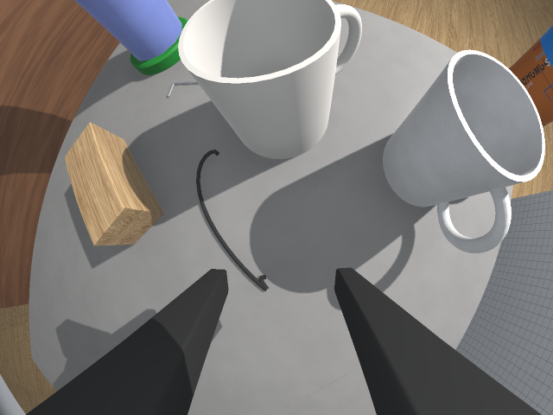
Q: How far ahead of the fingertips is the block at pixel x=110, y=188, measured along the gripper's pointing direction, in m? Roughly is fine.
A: Estimated 0.06 m.
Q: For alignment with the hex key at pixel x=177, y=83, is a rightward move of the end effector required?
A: No
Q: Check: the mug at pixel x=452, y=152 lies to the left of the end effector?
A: No
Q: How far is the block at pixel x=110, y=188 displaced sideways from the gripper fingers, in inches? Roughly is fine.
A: 5 in left, more or less.
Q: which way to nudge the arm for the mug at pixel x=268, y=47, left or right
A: Confirmed: left.
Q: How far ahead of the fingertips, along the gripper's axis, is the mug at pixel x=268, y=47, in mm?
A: About 93 mm.
